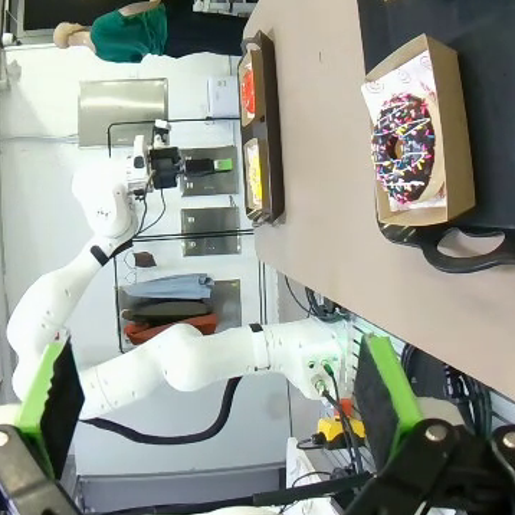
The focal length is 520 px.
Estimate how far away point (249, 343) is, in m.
1.082
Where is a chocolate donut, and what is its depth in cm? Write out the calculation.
Position in the image: (403, 128)
Endpoints: (403, 95), (403, 203)
Span in the image = 203 - 95 = 108 px
Physical span ≈ 8.9 cm
Depth = focal length · physical span / span in the image = 520 · 8.9 / 108 = 42.9 cm
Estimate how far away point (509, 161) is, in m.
0.319
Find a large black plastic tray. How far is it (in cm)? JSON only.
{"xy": [497, 9], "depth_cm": 31.1}
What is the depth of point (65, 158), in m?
4.306
